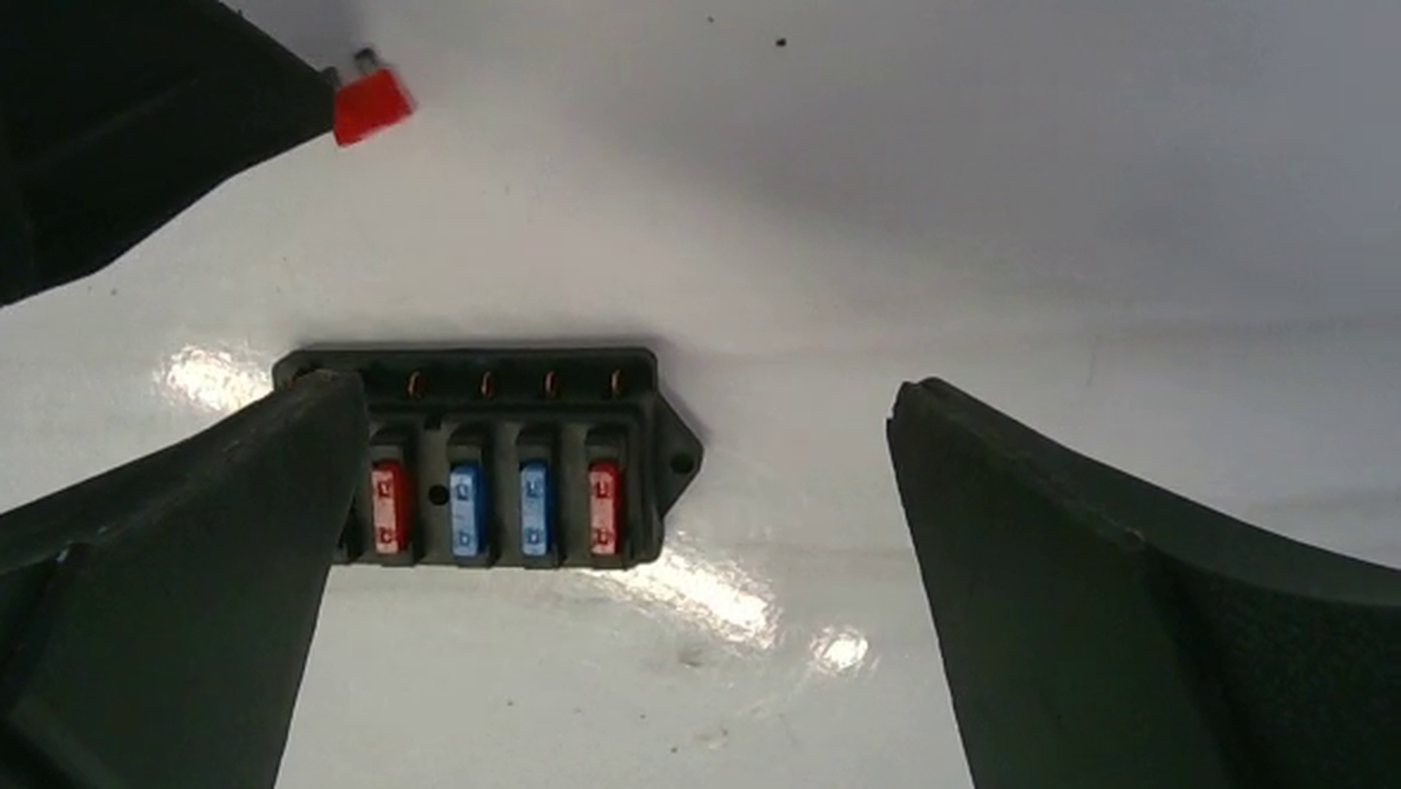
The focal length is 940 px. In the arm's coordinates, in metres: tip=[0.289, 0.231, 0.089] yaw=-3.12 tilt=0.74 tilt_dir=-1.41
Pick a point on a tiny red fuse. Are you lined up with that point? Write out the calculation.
Tiny red fuse: pixel (604, 473)
Where the gripper would land if it went straight down: (663, 312)
Error right in the picture ≈ -0.008 m
Error up in the picture ≈ -0.028 m
Picture right, in the arm's axes = (cos(yaw), sin(yaw)) = (cos(-3.12), sin(-3.12)) = (-1.000, -0.022)
Picture up, in the arm's axes = (-sin(yaw), cos(yaw)) = (0.022, -1.000)
Move = error right × picture right + error up × picture up = -0.008 × (-1.000, -0.022) + (-0.028) × (0.022, -1.000) = (0.007, 0.028) m
Goal = tip + move = (0.289, 0.231) + (0.007, 0.028) = (0.296, 0.259) m
Length of the move = √(0.007² + 0.028²) = 0.029 m
Lined up (within 0.02 m)? 0.029 ≥ 0.02, so no
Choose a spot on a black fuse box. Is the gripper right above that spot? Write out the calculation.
Black fuse box: pixel (513, 456)
Where the gripper would land if it went straight down: (663, 312)
Error right in the picture ≈ -0.030 m
Error up in the picture ≈ -0.028 m
Picture right, in the arm's axes = (cos(yaw), sin(yaw)) = (cos(-3.12), sin(-3.12)) = (-1.000, -0.022)
Picture up, in the arm's axes = (-sin(yaw), cos(yaw)) = (0.022, -1.000)
Move = error right × picture right + error up × picture up = -0.030 × (-1.000, -0.022) + (-0.028) × (0.022, -1.000) = (0.029, 0.029) m
Goal = tip + move = (0.289, 0.231) + (0.029, 0.029) = (0.318, 0.260) m
Length of the move = √(0.029² + 0.029²) = 0.041 m
Lined up (within 0.02 m)? 0.041 ≥ 0.02, so no
